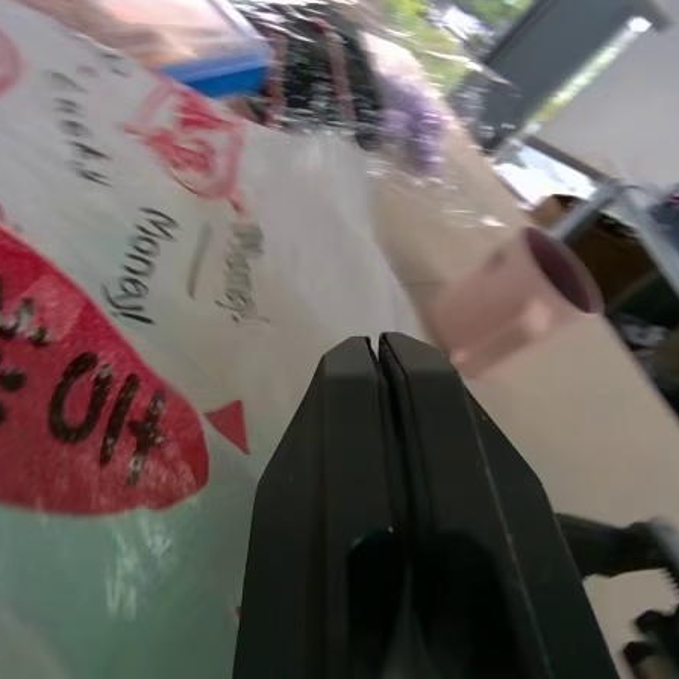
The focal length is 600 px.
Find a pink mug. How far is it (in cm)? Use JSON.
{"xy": [532, 285], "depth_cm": 36.9}
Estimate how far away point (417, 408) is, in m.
0.07
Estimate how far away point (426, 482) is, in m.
0.06
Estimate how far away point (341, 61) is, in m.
0.43
